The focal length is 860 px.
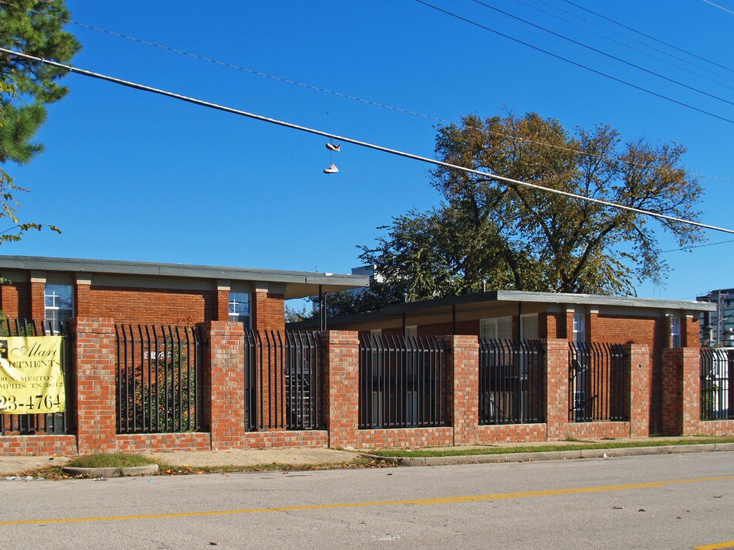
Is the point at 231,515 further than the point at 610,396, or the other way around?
the point at 610,396

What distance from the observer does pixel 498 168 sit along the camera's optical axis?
4192 centimetres

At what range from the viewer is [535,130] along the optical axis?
139ft

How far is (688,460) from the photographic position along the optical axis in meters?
17.4

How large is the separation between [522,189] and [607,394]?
21.5m

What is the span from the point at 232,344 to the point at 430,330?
19.2 meters

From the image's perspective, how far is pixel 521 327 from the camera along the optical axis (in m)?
27.3

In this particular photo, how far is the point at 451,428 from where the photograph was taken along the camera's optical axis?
717 inches

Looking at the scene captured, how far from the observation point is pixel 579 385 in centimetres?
2858

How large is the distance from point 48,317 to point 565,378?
1280 cm

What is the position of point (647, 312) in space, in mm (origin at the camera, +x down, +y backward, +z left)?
(1352, -31743, -10213)

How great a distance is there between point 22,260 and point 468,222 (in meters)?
28.0

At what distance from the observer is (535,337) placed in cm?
3036

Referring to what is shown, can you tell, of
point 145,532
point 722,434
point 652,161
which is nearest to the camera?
point 145,532

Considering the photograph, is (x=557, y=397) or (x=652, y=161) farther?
(x=652, y=161)

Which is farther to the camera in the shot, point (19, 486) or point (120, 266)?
point (120, 266)

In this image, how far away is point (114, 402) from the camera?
47.5 ft

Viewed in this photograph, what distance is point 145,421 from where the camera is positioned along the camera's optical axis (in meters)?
15.7

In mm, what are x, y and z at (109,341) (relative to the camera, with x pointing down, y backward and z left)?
(1127, -14446, 4334)

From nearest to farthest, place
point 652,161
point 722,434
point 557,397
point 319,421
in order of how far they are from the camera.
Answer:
point 319,421 → point 557,397 → point 722,434 → point 652,161

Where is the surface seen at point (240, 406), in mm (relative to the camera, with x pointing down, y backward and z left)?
(2401, -15761, 2317)

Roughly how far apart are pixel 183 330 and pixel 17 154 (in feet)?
17.9

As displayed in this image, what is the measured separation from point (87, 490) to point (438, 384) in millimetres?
9343
